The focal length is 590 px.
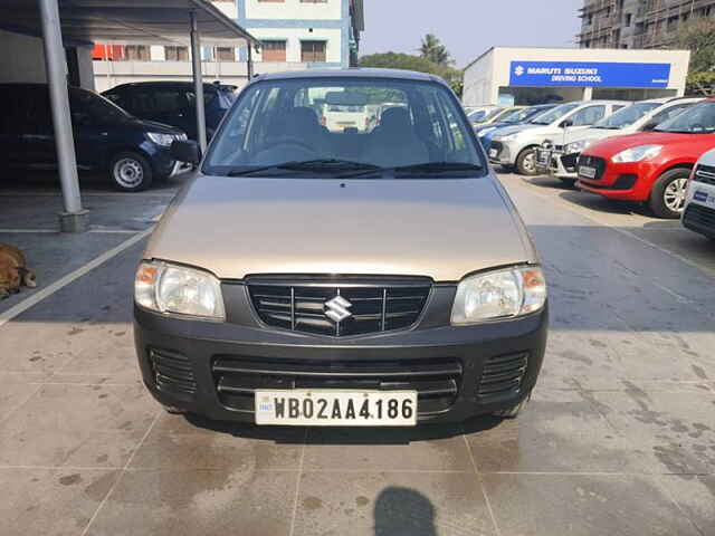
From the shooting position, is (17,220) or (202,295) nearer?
(202,295)

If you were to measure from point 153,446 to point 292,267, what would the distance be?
3.96 feet

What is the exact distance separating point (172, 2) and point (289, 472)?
9.71m

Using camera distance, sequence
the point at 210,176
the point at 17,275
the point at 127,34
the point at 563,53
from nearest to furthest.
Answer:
the point at 210,176 < the point at 17,275 < the point at 127,34 < the point at 563,53

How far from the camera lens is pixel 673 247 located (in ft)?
22.0

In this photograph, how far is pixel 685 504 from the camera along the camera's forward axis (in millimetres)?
2400

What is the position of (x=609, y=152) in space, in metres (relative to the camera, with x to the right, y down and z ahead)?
(3.57, -1.64, 8.30)

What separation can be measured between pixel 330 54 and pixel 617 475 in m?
37.1

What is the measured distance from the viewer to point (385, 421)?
7.57 feet

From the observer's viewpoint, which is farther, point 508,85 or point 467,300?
point 508,85

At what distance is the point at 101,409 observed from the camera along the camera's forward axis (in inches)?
121

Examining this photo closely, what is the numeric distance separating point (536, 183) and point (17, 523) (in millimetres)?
11314

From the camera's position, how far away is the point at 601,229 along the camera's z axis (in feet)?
24.9

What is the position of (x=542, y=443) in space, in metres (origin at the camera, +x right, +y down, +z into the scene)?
(0.89, 0.84, 2.81)

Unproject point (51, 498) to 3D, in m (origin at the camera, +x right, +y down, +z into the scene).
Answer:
(-1.25, 0.94, 2.39)

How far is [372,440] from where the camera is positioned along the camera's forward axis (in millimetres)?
2779

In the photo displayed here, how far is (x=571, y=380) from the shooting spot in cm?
346

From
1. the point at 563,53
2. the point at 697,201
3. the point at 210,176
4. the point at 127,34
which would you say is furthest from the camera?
the point at 563,53

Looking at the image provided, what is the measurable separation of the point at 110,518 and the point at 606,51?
42.7 m

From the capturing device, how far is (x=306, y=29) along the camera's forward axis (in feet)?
120

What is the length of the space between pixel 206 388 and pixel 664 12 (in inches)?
2674

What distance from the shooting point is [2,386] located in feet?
10.8

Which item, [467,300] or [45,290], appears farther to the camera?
[45,290]
